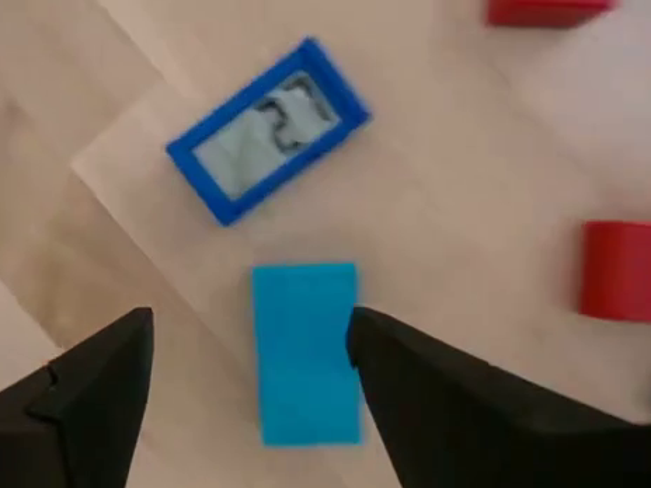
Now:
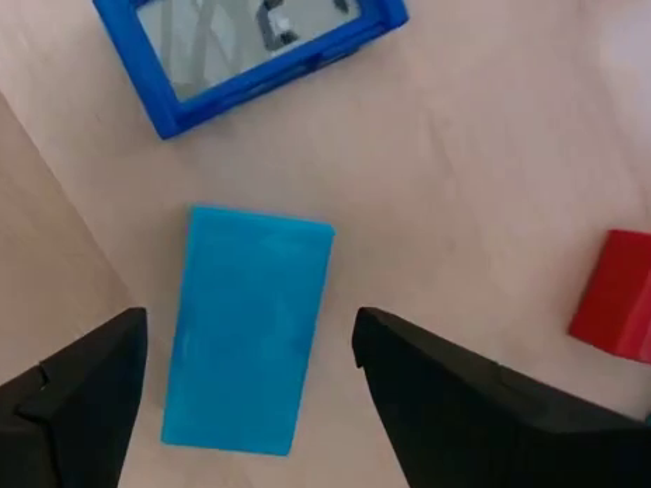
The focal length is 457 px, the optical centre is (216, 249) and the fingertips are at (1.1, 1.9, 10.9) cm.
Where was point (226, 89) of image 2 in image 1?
[260, 186]
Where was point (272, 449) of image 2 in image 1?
[346, 439]
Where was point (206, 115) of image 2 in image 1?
[250, 206]
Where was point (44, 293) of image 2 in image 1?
[159, 350]
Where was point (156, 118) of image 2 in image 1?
[218, 214]
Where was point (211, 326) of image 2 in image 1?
[282, 351]
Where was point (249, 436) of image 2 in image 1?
[326, 433]
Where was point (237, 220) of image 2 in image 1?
[287, 272]
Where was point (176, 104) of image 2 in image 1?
[229, 203]
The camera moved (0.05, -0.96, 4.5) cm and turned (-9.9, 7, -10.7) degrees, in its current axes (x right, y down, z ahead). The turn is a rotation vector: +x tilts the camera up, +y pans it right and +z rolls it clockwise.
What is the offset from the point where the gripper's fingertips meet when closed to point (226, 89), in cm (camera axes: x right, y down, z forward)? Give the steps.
In image 1: (260, 186)
Lens distortion: small, but the point shifts too little to triangulate reliably
Estimated depth ~ 10.1 cm
Right of the camera = (x - centre x) * depth / focal length = (226 - 216) * 10.1 / 457 = 0.2 cm
Down from the camera = (y - centre y) * depth / focal length = (89 - 249) * 10.1 / 457 = -3.5 cm
From the fingertips = (right, down, depth) - fingertips = (0.2, -3.5, 10.1) - (1.1, 1.9, 10.9) = (-0.9, -5.4, -0.8) cm
Would closing now pinch that exact spot? no
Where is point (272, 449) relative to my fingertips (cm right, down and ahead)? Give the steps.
In image 1: (346, 439)
Lens distortion: small
With the camera's turn undone = (346, 439) rotated by (9.9, -7, 10.7) degrees = (255, 363)
Disparity in y = 363 - 449 = -86 px
Pixels from centre = 363 - 249 = 114 px
Depth = (focal length * move down - pixels from centre * move ahead) / disparity = (457 * (-0.96) - 114 * 4.5) / (-86) = (-438.72 - 513) / (-86) = -951.72 / (-86) = 11.1 cm
Right of the camera = (x - centre x) * depth / focal length = (272 - 216) * 11.1 / 457 = 1.4 cm
Down from the camera = (y - centre y) * depth / focal length = (449 - 249) * 11.1 / 457 = 4.9 cm
From the fingertips = (right, down, depth) - fingertips = (1.4, 4.9, 11.1) - (1.1, 1.9, 10.9) = (0.3, 3.0, 0.2) cm
Would closing now pinch that exact spot? no
